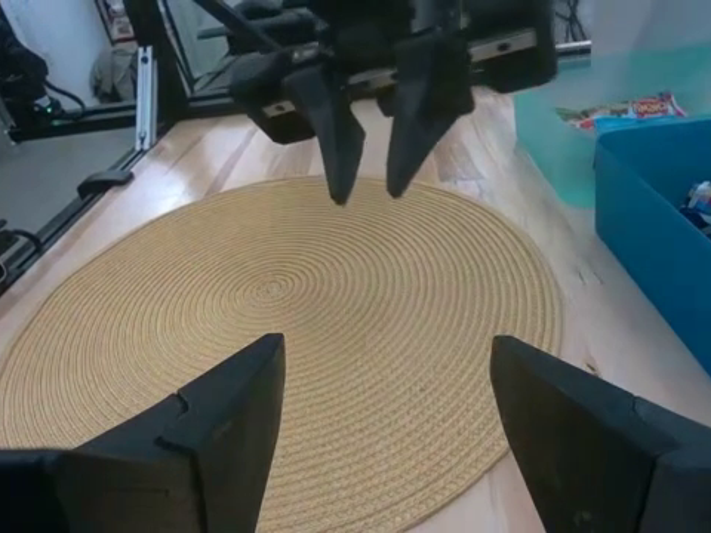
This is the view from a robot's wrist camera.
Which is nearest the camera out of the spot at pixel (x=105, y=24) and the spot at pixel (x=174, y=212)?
spot at pixel (x=174, y=212)
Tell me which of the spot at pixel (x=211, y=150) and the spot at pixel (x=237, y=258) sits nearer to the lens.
spot at pixel (x=237, y=258)
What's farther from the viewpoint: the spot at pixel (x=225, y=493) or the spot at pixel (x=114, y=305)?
spot at pixel (x=114, y=305)
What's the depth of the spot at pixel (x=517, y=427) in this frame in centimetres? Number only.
9.3
